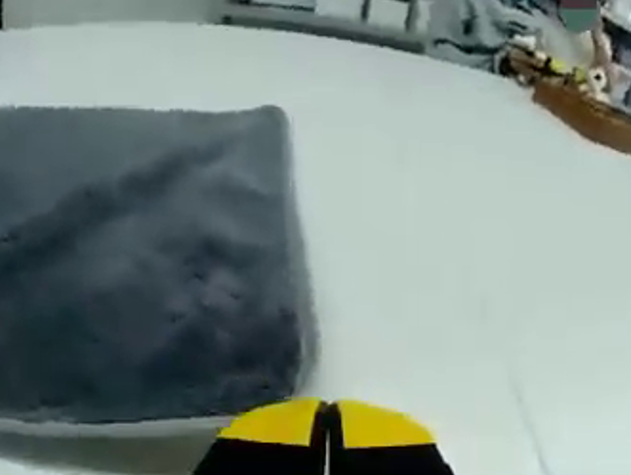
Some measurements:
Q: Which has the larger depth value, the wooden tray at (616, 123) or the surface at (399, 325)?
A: The wooden tray at (616, 123) is further.
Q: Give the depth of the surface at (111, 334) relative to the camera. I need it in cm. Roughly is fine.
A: Roughly 14 cm from the viewpoint.
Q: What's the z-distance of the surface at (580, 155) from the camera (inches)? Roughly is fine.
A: I'd estimate 20 in.
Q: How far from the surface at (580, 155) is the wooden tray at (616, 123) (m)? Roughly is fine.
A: 0.21 m or so.
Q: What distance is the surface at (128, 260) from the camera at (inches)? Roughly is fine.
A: I'd estimate 7 in.
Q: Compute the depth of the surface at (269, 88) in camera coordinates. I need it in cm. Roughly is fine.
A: Approximately 46 cm.
